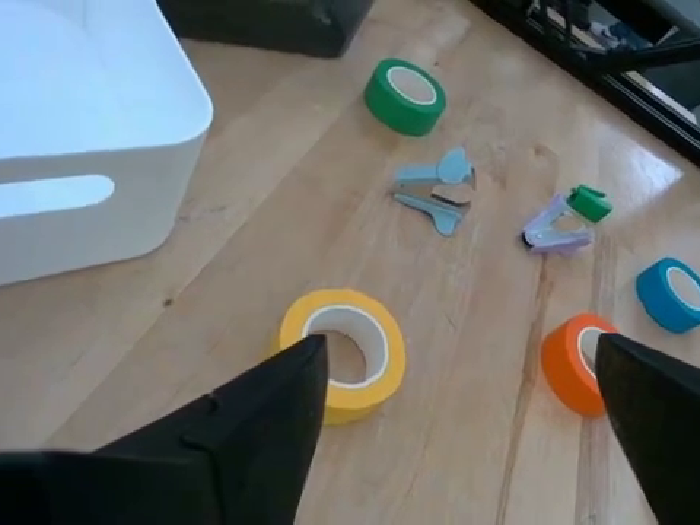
- Measure the width of the green tape at x=404, y=95 from the image. (Unit: centimetres)
- 5.7 centimetres
- In this picture, how far from the camera is the yellow tape at x=340, y=311 in centimetres?
- 23.1 centimetres
